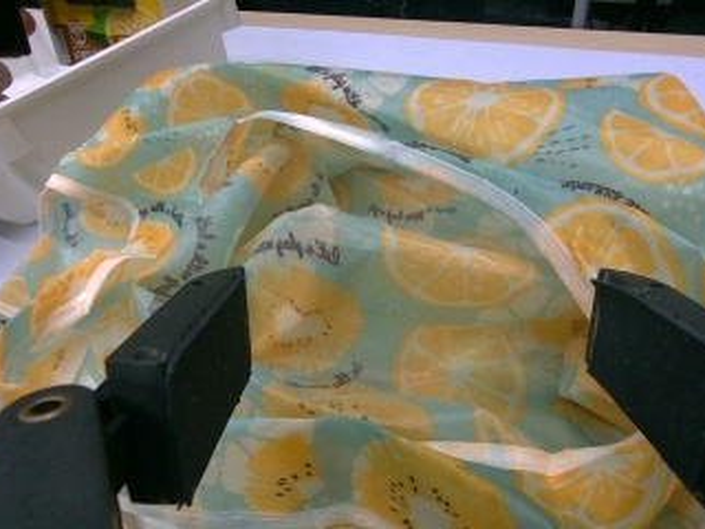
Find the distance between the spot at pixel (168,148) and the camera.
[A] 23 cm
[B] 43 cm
[A] 23 cm
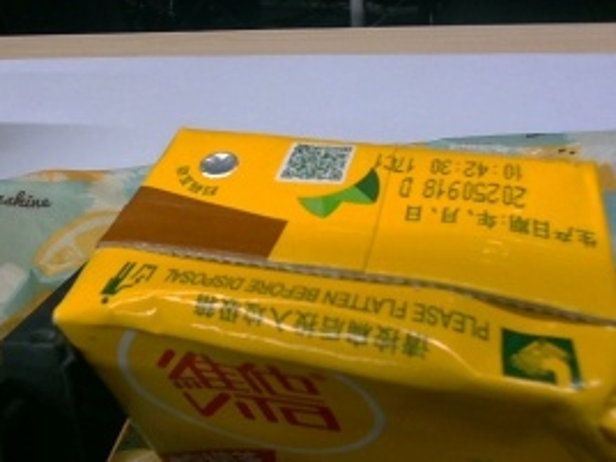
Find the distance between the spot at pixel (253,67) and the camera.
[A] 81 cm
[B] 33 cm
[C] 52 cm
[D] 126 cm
[B] 33 cm
